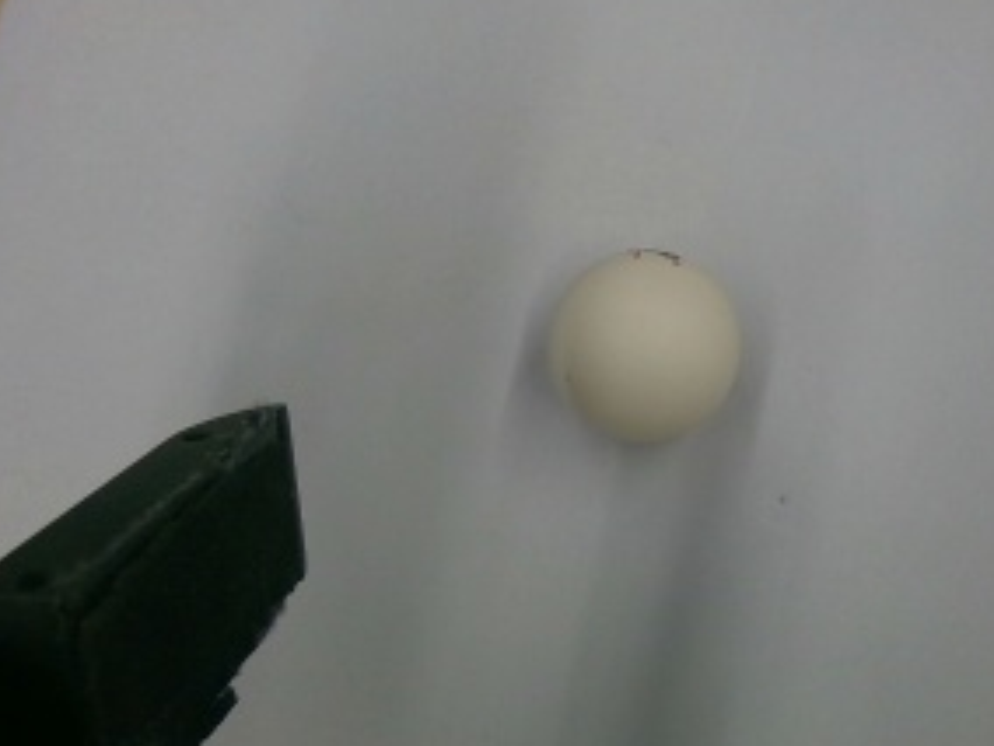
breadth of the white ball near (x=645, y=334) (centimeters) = 3.8
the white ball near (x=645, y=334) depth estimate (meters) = 0.146
